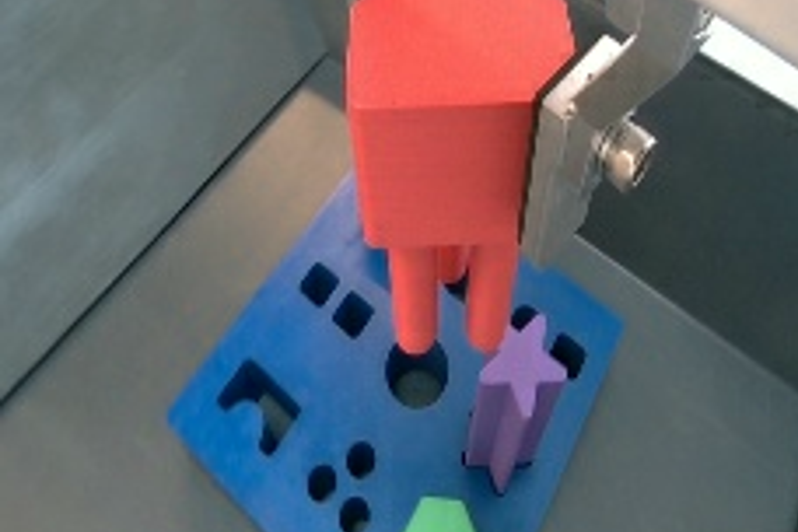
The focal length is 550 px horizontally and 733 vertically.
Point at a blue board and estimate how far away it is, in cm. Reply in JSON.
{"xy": [295, 411], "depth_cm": 37.9}
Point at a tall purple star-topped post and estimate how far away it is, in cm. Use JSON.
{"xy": [519, 386], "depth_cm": 26.5}
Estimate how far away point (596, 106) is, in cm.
10.4
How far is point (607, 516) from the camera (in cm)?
38.6
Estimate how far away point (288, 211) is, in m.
0.488
